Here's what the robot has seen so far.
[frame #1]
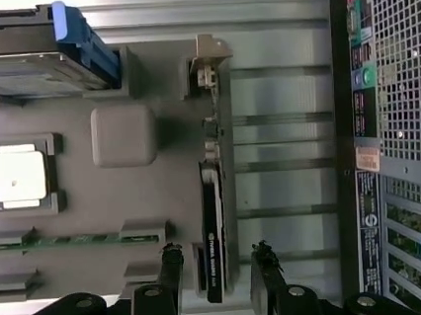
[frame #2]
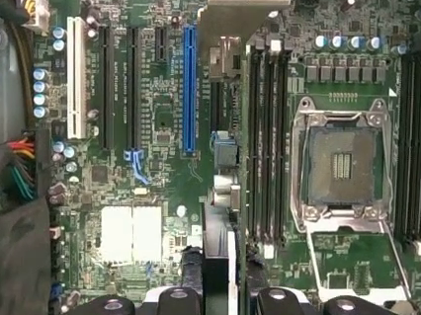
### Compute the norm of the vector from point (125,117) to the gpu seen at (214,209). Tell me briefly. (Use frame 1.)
About 0.097 m, straight-line.

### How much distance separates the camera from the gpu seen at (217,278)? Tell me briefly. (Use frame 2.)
Close to 0.132 m.

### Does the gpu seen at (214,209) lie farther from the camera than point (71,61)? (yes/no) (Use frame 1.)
yes

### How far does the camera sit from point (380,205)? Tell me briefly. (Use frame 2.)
0.302 m.

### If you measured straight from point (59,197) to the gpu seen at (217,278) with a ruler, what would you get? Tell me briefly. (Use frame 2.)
roughly 0.191 m

